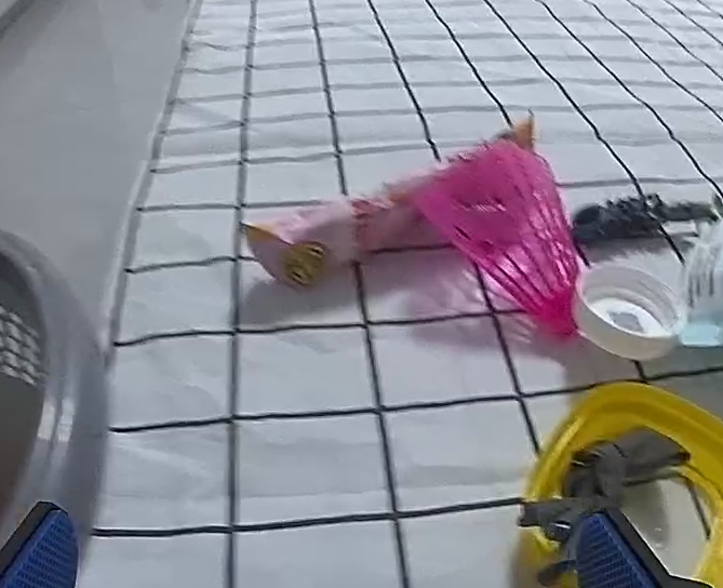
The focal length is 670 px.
Could you check if the point at (126, 7) is closer to the camera than 130 cm? Reply YES or NO. NO
which one is more distant the point at (547, 410) or the point at (506, 159) the point at (506, 159)
How far does the point at (615, 528) lie from the point of view of this shot? approximately 9.9 cm
Is the point at (148, 90) less than 330 cm from the camera? Reply YES or NO. YES
Quick sanity check: the point at (240, 276) more than 60 cm out from the camera? Reply YES or NO. NO
